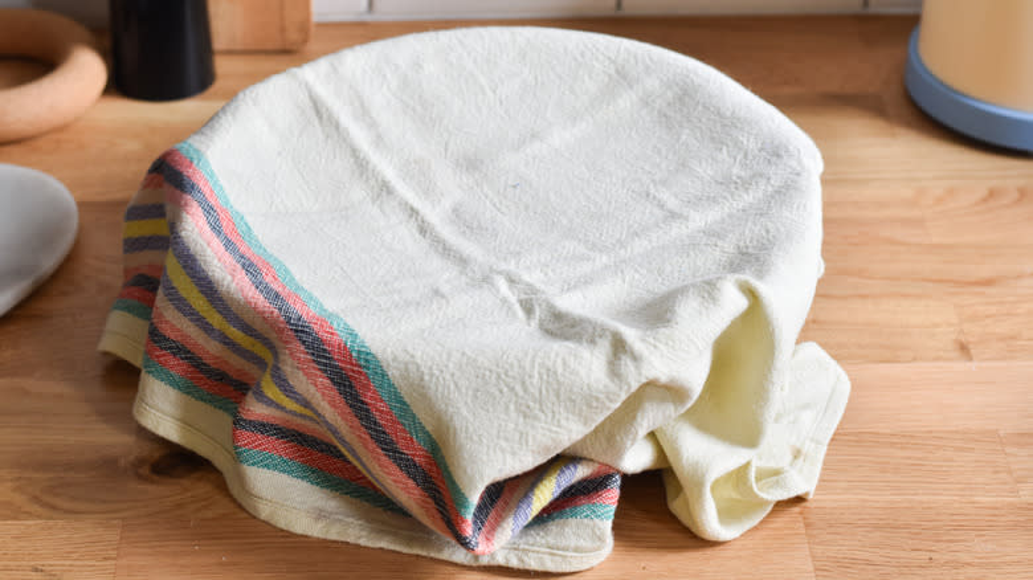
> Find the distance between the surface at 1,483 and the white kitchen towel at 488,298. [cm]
Approx. 23.5 centimetres
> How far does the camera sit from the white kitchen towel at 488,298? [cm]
Approx. 81.8 centimetres
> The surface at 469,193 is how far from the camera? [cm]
Approx. 88.8 centimetres
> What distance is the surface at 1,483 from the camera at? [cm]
Approx. 83.1 centimetres
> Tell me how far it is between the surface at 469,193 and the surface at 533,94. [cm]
Approx. 8.4 centimetres
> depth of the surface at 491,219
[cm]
Approx. 87.2 centimetres
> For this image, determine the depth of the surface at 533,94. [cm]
Approx. 94.4 centimetres
